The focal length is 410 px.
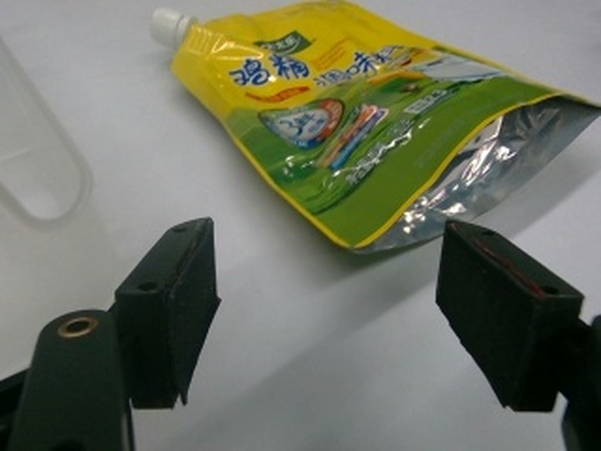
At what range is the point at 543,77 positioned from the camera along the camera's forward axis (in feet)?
0.776

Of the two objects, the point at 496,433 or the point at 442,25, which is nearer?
the point at 496,433

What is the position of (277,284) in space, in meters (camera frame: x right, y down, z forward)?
(-0.009, 0.021, 0.148)

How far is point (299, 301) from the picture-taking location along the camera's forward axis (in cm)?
14.4

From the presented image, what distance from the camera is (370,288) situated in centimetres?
14.7

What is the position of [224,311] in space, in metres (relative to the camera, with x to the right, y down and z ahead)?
(-0.026, 0.030, 0.141)

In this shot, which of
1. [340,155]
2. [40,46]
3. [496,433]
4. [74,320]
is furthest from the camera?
[40,46]

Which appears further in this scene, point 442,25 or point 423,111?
point 442,25

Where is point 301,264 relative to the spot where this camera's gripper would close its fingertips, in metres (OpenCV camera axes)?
(-0.006, 0.007, 0.040)

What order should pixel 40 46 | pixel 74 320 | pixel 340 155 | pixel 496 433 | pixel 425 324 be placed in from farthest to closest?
pixel 40 46, pixel 340 155, pixel 425 324, pixel 496 433, pixel 74 320

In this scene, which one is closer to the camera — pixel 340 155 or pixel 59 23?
pixel 340 155

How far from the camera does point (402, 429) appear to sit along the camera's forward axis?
11.7 centimetres

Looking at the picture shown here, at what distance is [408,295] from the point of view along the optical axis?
145 mm

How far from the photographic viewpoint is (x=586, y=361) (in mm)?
64

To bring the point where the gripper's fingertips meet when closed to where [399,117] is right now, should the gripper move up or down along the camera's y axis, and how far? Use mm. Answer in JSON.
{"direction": "up", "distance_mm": 50}

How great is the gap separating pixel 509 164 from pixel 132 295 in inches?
6.50

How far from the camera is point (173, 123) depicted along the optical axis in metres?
0.209

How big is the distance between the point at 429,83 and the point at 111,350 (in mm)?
157

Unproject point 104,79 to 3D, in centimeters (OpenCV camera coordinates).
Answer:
(-11.5, -8.5, 23.4)

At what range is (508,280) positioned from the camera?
7.5 centimetres

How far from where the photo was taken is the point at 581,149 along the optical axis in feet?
0.645

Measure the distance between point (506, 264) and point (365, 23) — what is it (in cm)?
23.3

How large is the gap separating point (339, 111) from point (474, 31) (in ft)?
0.506

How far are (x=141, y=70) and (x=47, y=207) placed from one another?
11.1 centimetres

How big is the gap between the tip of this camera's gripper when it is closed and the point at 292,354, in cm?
3.9

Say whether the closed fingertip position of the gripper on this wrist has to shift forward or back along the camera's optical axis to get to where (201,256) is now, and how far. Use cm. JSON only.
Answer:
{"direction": "back", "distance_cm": 2.5}

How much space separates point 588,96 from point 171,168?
22.4cm
